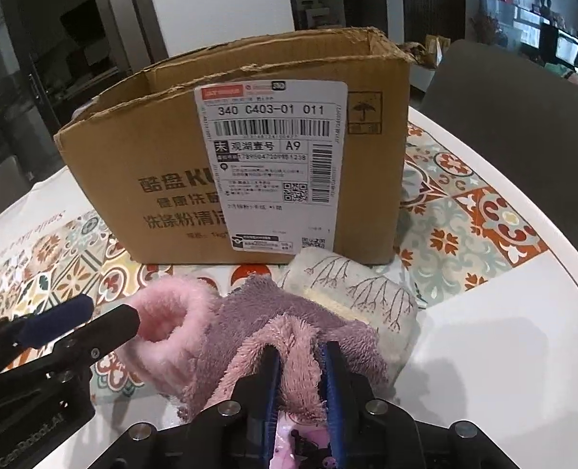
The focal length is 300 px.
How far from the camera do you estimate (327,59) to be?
0.113 metres

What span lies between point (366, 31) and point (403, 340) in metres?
0.242

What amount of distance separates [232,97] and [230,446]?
13.9 cm

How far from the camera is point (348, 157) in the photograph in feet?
0.489

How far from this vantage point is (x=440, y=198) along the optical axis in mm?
258

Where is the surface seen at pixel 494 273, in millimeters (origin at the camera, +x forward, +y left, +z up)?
(192, -162, -25)

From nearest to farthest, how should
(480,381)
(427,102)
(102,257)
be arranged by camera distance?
(480,381) → (102,257) → (427,102)

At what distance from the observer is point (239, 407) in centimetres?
6.9

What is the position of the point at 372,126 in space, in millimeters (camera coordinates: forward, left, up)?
(134, -40, 53)

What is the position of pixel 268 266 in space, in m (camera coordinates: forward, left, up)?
(0.230, 0.016, -0.025)

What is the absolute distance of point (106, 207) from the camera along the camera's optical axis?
0.652 ft

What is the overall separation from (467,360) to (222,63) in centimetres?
31.4

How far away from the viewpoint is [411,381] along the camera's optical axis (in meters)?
0.151

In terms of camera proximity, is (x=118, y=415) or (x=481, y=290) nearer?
(x=118, y=415)

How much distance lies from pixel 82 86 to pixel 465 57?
3.577m

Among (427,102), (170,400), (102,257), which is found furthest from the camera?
(427,102)

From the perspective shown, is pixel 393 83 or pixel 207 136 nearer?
pixel 393 83

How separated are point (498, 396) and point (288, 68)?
0.711 ft

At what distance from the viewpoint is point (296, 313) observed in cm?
13.1

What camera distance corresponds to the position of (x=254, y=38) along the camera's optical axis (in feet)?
0.742

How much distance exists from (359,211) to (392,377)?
3.99 inches

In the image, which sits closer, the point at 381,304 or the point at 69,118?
the point at 381,304

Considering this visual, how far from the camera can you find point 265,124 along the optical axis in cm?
14.1
